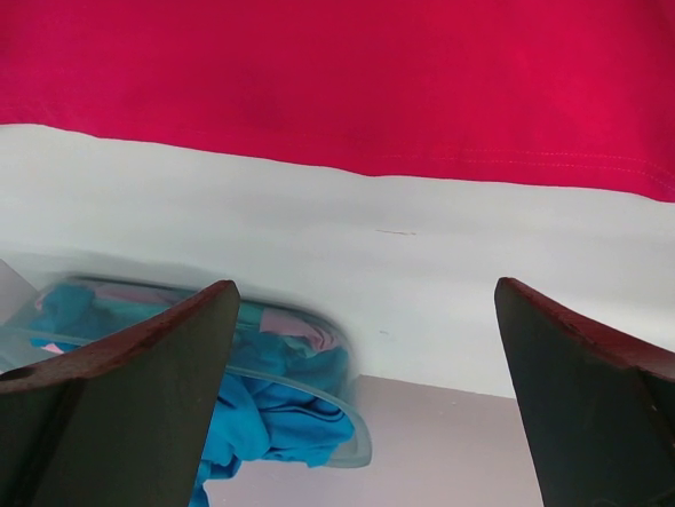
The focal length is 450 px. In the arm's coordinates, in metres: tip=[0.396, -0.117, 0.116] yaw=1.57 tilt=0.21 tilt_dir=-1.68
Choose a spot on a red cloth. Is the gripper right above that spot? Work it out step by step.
Red cloth: pixel (538, 71)
Going straight down, the gripper lands at: (409, 116)
Offset right in the image: about 0.052 m
Offset up in the image: about 0.029 m
Image right, in the arm's axes = (cos(yaw), sin(yaw)) = (cos(1.57), sin(1.57)) = (0.001, 1.000)
Image up, in the arm's axes = (-sin(yaw), cos(yaw)) = (-1.000, 0.001)
Move = offset right * image right + offset up * image up = 0.052 * (0.001, 1.000) + 0.029 * (-1.000, 0.001) = (-0.029, 0.052) m
New position = tip + move = (0.396, -0.117) + (-0.029, 0.052) = (0.367, -0.065) m
Distance to move = sqrt((-0.029)^2 + 0.052^2) = 0.060 m
Lined up (within 0.02 m)? 0.060 >= 0.02, so no
